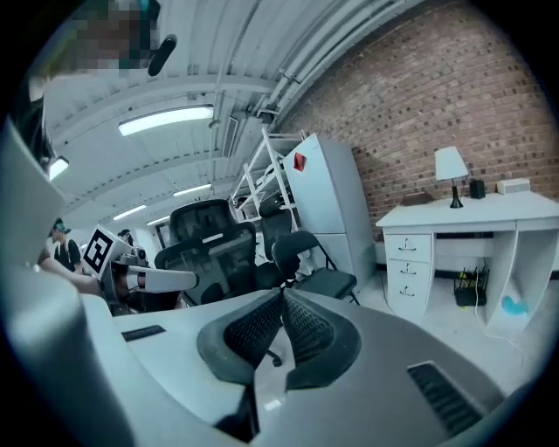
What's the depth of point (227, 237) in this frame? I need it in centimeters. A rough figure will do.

61 cm.

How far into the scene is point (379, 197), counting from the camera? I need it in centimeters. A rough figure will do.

118 cm.

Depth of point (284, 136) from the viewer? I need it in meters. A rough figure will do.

1.50 m.

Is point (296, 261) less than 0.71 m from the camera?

No.

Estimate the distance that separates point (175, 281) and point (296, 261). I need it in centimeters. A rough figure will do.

123 cm.

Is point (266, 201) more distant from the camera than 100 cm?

Yes.

